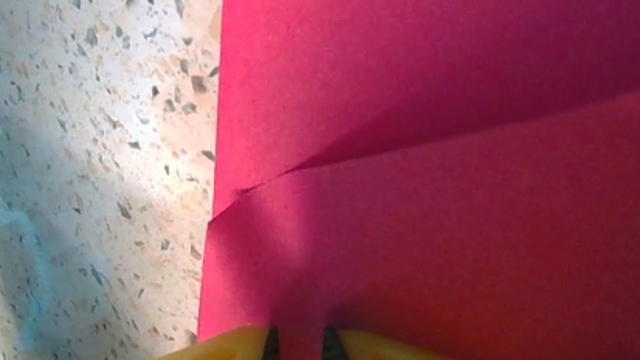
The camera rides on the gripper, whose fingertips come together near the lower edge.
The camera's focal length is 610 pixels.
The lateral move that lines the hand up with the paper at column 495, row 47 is 0.02 meters right.
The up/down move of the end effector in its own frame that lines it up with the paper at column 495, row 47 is 0.05 meters up.
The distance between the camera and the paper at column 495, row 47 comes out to 0.06 meters.
